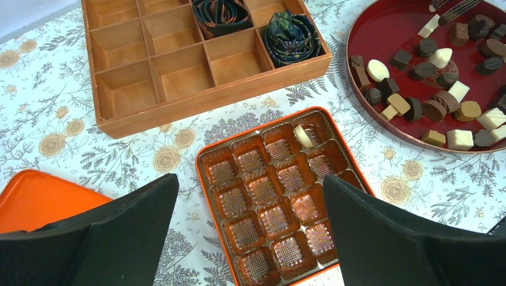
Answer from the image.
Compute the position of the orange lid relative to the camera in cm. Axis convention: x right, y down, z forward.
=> -29.8, 7.5, 35.5
